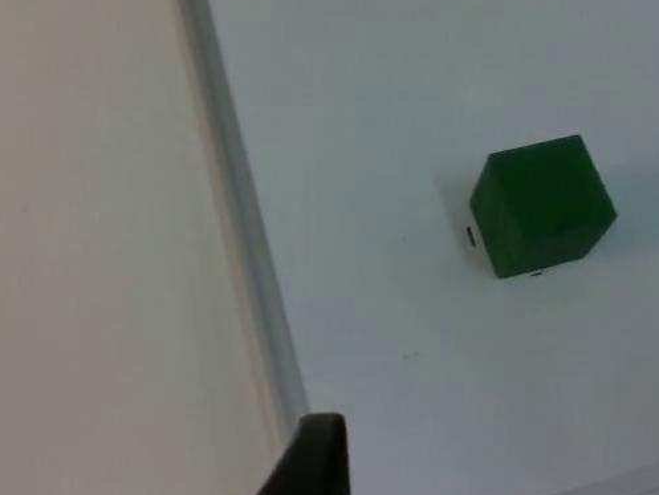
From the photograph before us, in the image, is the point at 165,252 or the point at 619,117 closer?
the point at 165,252

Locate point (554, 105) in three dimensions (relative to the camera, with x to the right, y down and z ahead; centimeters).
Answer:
(13.2, -8.3, 47.3)

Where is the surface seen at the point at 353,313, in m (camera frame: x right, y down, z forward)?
(0.012, 0.033, 0.404)

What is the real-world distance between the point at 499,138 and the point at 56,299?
0.251 metres

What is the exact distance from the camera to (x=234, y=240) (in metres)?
0.421

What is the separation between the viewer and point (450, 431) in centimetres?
37.9

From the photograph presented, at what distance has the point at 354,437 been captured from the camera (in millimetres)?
375

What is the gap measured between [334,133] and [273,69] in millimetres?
55

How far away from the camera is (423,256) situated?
421 mm

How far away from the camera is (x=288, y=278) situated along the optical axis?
411 mm

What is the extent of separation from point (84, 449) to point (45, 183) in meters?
0.142

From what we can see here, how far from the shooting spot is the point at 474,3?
0.507 m

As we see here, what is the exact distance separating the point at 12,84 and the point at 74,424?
0.650ft

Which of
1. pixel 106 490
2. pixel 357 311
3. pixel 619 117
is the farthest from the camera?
pixel 619 117

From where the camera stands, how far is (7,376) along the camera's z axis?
38.1 cm

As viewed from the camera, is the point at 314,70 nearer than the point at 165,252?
No

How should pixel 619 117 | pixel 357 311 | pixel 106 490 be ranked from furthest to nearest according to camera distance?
pixel 619 117 → pixel 357 311 → pixel 106 490

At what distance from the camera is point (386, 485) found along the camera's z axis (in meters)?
0.366

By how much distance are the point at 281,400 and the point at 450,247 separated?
0.120 metres

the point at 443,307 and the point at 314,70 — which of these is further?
the point at 314,70

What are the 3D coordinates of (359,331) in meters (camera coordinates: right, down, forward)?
(0.015, 0.041, 0.400)

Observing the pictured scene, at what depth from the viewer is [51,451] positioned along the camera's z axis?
366 mm
